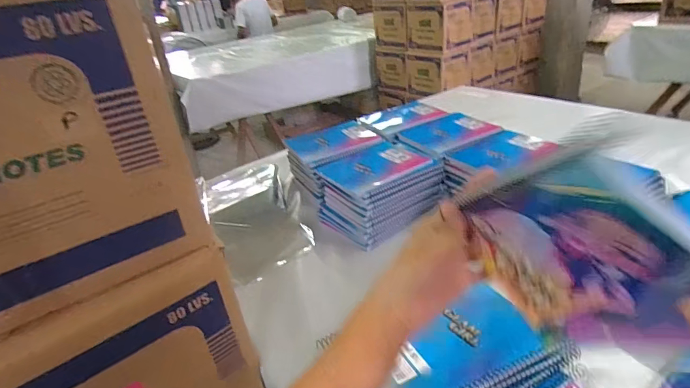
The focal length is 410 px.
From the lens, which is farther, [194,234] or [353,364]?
[194,234]

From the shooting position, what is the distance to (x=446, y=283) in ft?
1.212

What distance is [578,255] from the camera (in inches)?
10.40

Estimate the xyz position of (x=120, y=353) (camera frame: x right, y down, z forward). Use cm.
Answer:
(-24.4, 17.4, 45.5)

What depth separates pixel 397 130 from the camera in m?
1.035

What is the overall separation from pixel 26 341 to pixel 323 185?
61.5 cm

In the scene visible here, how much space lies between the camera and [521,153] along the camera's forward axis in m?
0.858

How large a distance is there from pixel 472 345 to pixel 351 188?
1.333 feet

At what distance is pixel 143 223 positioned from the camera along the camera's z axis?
1.414 feet

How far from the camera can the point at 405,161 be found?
871 mm

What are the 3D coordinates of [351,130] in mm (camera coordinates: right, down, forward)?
(17, -164, 1066)

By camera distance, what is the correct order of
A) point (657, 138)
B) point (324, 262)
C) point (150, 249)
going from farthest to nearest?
point (657, 138), point (324, 262), point (150, 249)

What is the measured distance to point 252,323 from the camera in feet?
2.212

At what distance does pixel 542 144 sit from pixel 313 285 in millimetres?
559

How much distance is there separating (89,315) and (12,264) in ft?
0.285

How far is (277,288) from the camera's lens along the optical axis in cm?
75.5

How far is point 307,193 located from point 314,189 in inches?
1.25

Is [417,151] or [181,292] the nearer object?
[181,292]

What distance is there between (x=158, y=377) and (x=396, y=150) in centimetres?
61.7

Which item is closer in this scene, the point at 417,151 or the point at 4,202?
the point at 4,202

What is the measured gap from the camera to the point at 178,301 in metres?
0.473

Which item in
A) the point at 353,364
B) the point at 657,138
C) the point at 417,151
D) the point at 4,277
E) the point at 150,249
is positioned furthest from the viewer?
the point at 657,138

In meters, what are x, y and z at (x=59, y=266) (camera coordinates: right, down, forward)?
(-0.272, 0.069, 0.398)
